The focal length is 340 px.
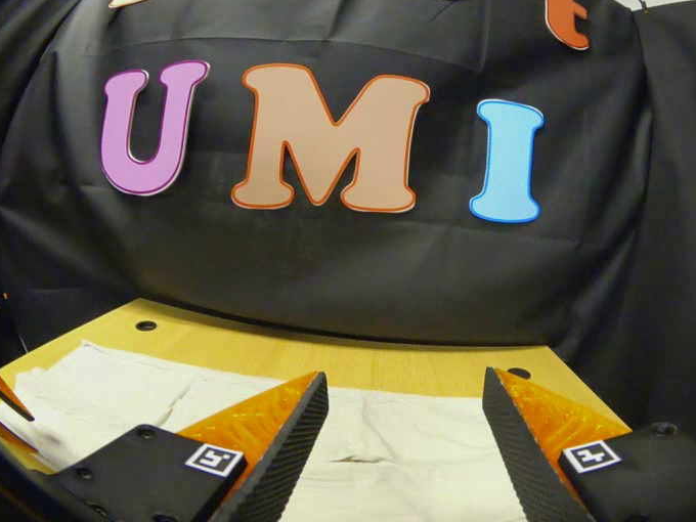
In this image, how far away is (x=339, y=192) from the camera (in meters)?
0.575

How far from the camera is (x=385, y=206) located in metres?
0.588

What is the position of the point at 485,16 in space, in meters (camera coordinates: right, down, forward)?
(0.279, -0.620, 0.491)

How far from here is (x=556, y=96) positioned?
1.798 ft

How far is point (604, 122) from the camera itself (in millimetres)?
553

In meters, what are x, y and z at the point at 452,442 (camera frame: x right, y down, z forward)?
(0.136, 0.303, 0.392)

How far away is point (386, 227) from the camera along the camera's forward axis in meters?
0.603

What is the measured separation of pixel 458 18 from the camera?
495 mm

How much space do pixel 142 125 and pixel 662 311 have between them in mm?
1259

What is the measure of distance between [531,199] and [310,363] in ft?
1.933

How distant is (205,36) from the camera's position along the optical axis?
463 millimetres

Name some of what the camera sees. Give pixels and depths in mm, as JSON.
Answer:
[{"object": "table", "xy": [321, 355], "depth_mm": 645}, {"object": "trousers", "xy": [383, 473], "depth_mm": 335}]

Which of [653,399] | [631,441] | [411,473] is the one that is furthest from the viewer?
[653,399]

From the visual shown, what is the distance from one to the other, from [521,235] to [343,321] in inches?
16.68

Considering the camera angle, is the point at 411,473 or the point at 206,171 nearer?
the point at 411,473

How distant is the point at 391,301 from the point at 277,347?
0.259 meters

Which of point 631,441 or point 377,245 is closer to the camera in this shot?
point 631,441

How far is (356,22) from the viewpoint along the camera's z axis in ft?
1.604
